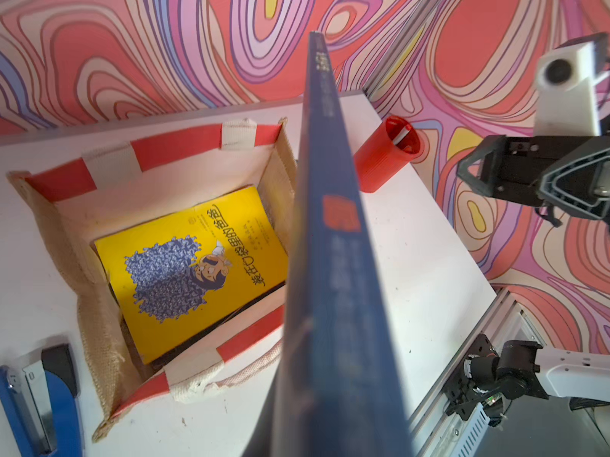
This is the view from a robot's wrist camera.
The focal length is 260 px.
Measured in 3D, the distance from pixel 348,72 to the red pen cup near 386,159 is 14.1 inches.
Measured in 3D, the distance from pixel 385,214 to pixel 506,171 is 14.7 inches.
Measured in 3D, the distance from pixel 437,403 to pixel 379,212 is 15.9 inches.
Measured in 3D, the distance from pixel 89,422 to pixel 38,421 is 1.9 inches.
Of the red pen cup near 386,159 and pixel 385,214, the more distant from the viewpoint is pixel 385,214.
